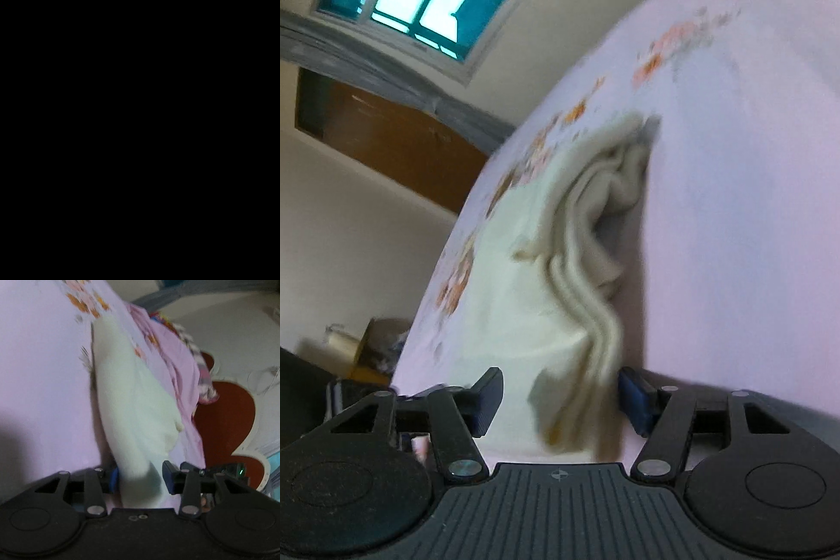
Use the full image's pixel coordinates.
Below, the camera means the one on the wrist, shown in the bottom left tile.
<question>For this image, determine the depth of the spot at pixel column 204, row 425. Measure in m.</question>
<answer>Approx. 1.167 m.</answer>
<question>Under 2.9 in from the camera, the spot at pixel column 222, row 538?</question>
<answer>Yes.</answer>
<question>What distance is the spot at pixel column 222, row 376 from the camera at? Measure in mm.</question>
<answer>Approx. 1217 mm.</answer>
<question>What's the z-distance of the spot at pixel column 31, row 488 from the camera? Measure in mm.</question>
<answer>Approx. 66 mm.</answer>
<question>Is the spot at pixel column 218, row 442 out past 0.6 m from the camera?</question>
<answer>Yes.</answer>
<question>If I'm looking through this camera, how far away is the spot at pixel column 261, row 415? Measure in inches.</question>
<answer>Approx. 39.5 in.</answer>
